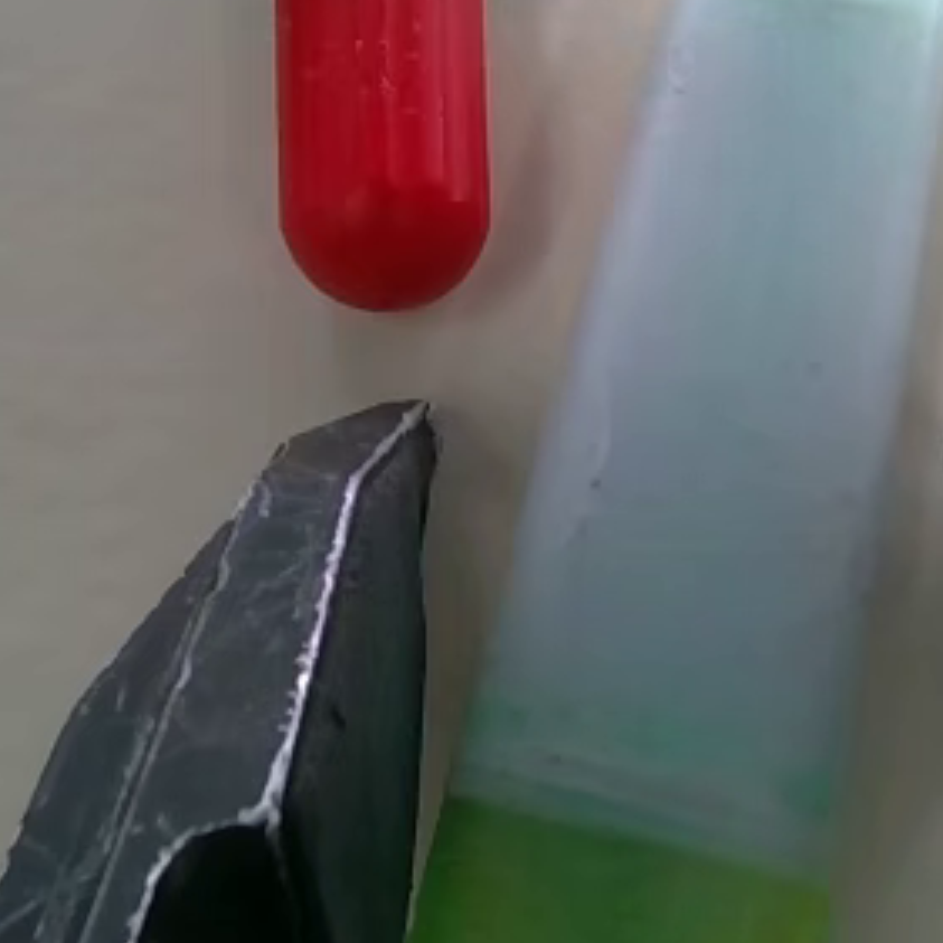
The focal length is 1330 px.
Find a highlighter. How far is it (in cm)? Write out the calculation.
Location: (716, 474)
Edges: (543, 458), (876, 549)
Size in pixels = sqrt((876 - 543)**2 + (549 - 458)**2) = 345 px
Real size ~ 2.7 cm
Distance from the camera = focal length * real size / size in pixels = 1330 * 2.7 / 345 = 10.4 cm
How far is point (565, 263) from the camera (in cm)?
11.5
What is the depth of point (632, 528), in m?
0.092
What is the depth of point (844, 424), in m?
0.103
